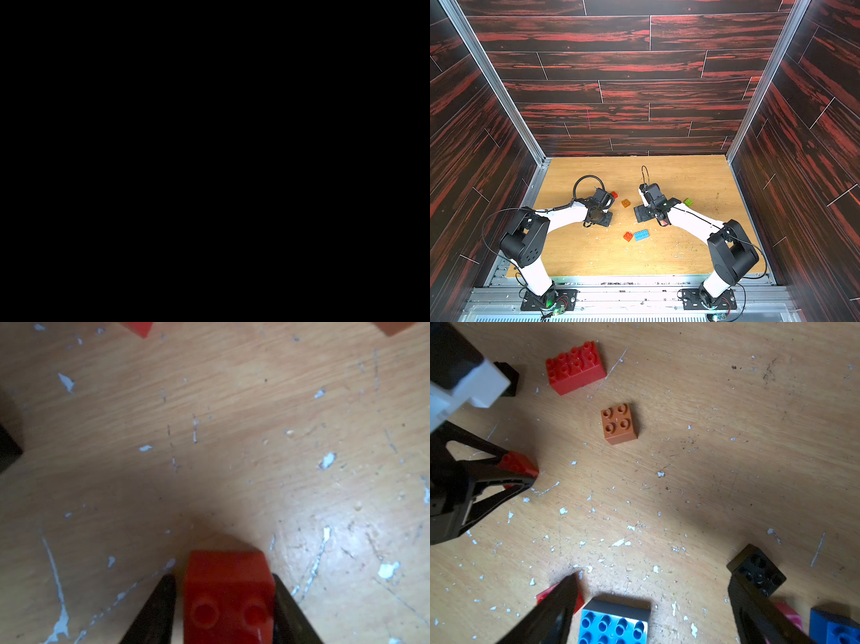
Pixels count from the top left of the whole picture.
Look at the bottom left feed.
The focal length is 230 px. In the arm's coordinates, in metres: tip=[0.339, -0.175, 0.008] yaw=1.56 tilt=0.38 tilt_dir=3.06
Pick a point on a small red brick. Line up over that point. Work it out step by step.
Small red brick: at (229, 605)
Going straight down, the gripper lands at: (216, 585)
Offset right in the image ≈ 0.004 m
Offset up in the image ≈ 0.005 m (measured parallel to the ground, though from here the point appears below the landing spot)
Image right, in the arm's axes = (cos(yaw), sin(yaw)) = (cos(1.56), sin(1.56)) = (0.011, 1.000)
Image up, in the arm's axes = (-sin(yaw), cos(yaw)) = (-1.000, 0.011)
Move = offset right · image right + offset up · image up = 0.004 · (0.011, 1.000) + 0.005 · (-1.000, 0.011) = (-0.005, 0.004) m
Target = tip + move = (0.339, -0.175) + (-0.005, 0.004) = (0.334, -0.171) m
Length of the move = √((-0.005)² + 0.004²) = 0.006 m
Lined up before moving (within 0.02 m)? 0.006 < 0.02, so yes
